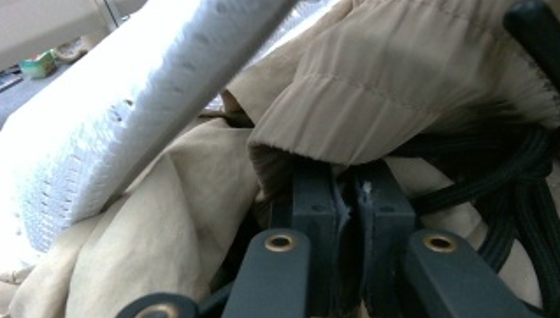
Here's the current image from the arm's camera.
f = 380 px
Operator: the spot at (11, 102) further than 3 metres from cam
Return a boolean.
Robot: False
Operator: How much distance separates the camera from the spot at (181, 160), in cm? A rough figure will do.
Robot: I'd say 11 centimetres.
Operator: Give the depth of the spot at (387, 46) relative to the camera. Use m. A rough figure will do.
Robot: 0.10 metres or so.
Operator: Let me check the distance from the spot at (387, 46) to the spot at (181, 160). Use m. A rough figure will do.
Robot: ~0.07 metres
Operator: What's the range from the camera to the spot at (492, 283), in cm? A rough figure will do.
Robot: 6 centimetres, roughly.
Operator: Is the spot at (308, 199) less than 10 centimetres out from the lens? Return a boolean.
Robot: True
